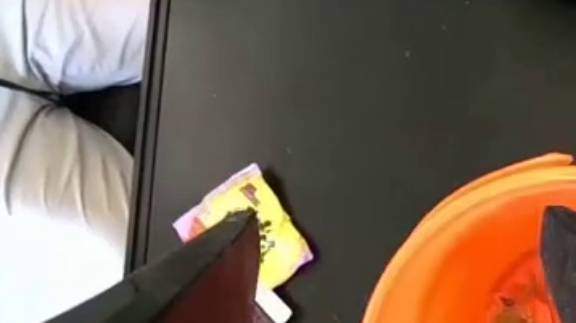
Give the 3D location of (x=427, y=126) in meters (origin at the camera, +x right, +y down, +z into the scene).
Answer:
(0.081, -0.021, 0.298)

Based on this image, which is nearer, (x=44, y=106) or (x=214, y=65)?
(x=214, y=65)

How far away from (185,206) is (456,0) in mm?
229

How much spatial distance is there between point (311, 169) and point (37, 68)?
58.2 centimetres

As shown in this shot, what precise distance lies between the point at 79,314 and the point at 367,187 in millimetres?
255

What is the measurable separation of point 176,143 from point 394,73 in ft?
0.568

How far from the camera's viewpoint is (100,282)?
0.733 meters

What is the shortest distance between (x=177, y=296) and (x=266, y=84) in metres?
0.300

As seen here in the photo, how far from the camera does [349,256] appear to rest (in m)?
0.312

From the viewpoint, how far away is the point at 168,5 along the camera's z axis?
0.423 m

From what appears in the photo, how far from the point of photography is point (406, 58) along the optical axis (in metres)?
0.310

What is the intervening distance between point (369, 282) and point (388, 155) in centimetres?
7.5

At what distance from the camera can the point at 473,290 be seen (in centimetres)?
23.8

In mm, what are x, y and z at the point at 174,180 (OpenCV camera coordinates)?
(-81, 14, 392)

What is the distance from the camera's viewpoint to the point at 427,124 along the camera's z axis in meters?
0.298

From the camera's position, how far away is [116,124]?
33.18 inches

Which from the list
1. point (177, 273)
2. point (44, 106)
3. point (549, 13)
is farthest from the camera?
point (44, 106)

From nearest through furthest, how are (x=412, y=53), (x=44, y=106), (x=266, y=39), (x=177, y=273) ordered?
(x=177, y=273) → (x=412, y=53) → (x=266, y=39) → (x=44, y=106)

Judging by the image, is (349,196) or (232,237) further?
(349,196)

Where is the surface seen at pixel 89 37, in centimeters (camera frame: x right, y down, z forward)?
(-26.5, -16.8, 73.5)

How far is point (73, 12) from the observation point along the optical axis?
2.366 ft

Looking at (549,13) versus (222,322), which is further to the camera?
(549,13)

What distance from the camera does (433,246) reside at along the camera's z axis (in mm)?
176
